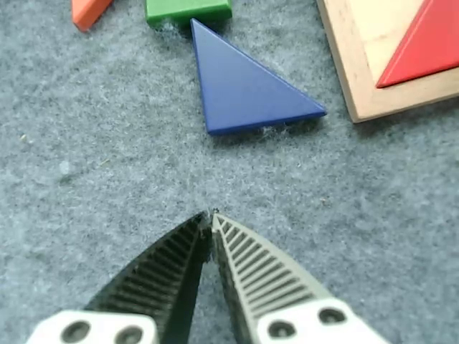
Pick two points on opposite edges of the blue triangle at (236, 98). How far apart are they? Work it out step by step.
True span ≈ 3.3 cm
Edges: (211, 135), (260, 64)
Span in the image = √((260 - 211)² + (135 - 64)²) = 86 px
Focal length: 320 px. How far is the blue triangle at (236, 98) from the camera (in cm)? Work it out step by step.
Depth = focal length · true span / span in the image = 320 · 3.3 / 86 = 12.3 cm
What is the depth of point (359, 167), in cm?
13.0
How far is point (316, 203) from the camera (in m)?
0.13
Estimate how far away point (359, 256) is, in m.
0.13
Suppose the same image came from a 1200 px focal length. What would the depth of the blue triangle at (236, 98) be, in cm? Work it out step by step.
Depth = focal length · true span / span in the image = 1200 · 3.3 / 86 = 46.0 cm
